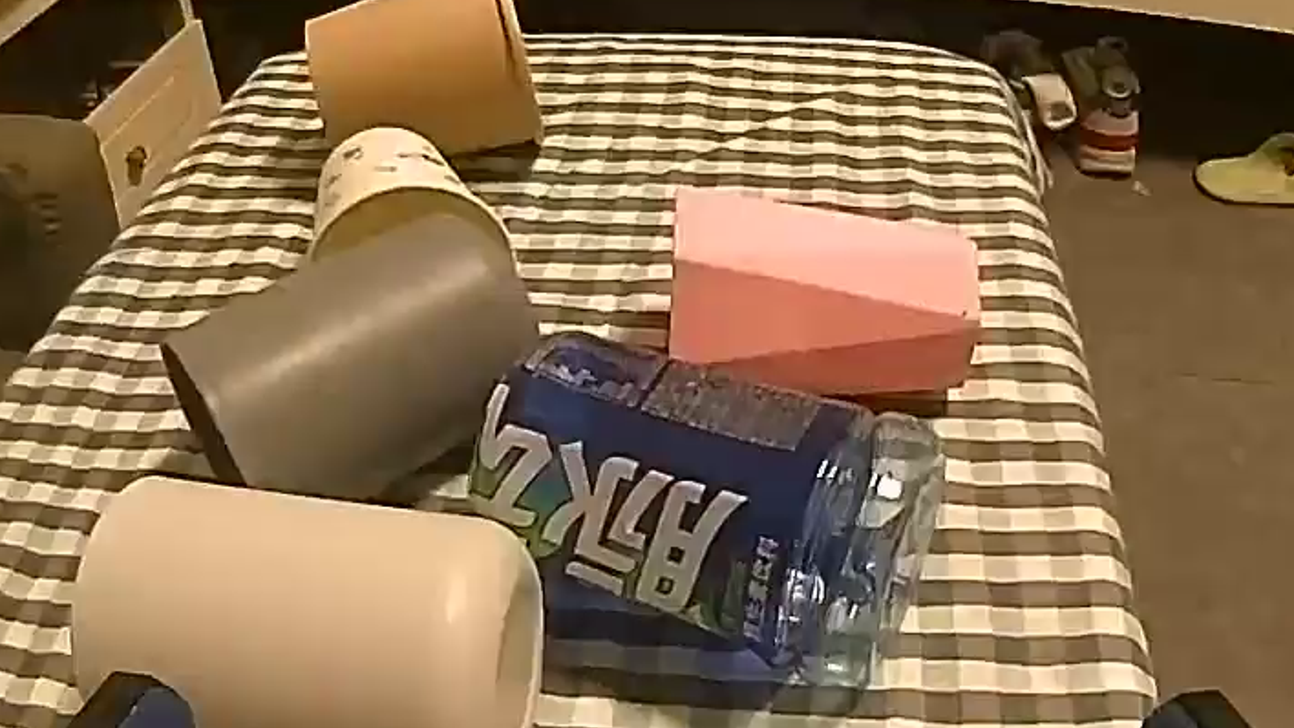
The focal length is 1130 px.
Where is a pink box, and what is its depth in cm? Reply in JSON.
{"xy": [828, 289], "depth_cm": 33.5}
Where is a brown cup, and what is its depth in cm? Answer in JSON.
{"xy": [426, 61], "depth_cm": 44.0}
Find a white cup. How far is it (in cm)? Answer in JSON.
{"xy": [326, 637], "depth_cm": 23.1}
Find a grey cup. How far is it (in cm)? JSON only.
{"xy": [362, 381], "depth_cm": 30.8}
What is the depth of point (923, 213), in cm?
44.9
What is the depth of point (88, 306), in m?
0.42
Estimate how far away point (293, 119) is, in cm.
52.8
